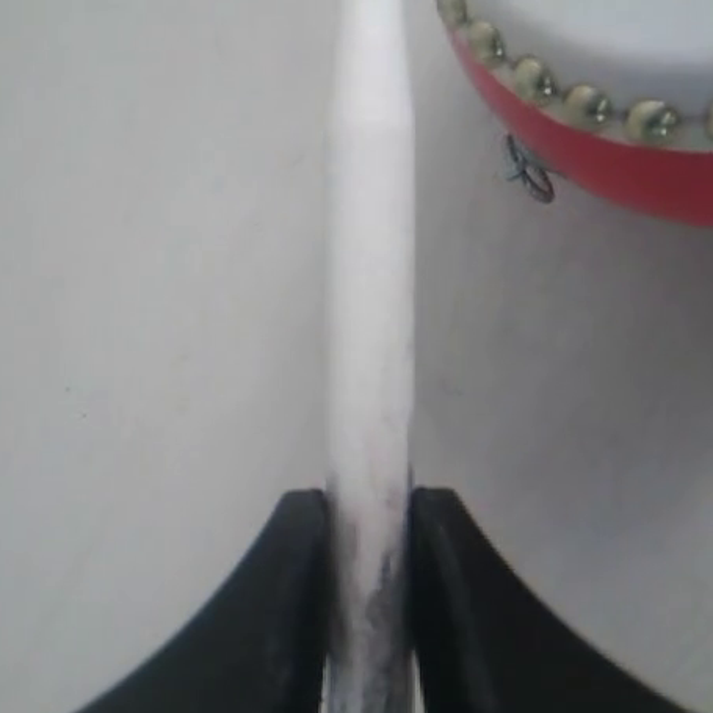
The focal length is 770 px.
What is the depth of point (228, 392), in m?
0.31
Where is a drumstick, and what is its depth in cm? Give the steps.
Pixel: (370, 257)
Endpoints: (329, 376), (412, 376)
Span in the image = 412 - 329 = 83 px
Real span: about 1.2 cm
Distance from the camera = focal length * real span / span in the image = 770 * 1.2 / 83 = 11.1 cm
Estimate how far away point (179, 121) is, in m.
0.32
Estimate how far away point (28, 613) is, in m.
0.38
